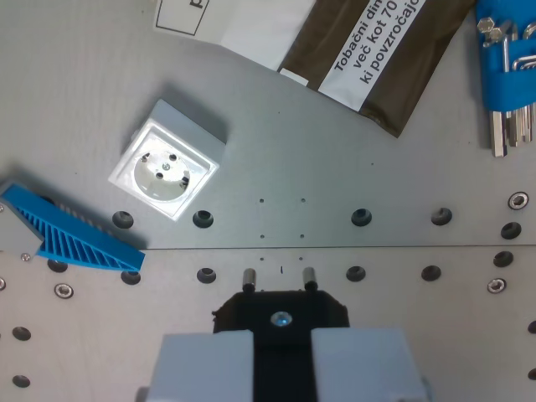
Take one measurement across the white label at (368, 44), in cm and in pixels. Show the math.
Physical size ≈ 3.3 cm
Edges: (350, 33), (390, 57)
Size in pixels = √((390 - 350)² + (57 - 33)²) = 47 px
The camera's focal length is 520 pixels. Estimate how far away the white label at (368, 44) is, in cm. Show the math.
Depth = focal length · physical size / size in pixels = 520 · 3.3 / 47 = 36.5 cm
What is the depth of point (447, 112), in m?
0.406
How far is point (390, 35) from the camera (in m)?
0.362
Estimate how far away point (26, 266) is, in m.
0.465
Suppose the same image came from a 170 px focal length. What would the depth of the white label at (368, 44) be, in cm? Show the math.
Depth = focal length · physical size / size in pixels = 170 · 3.3 / 47 = 11.9 cm
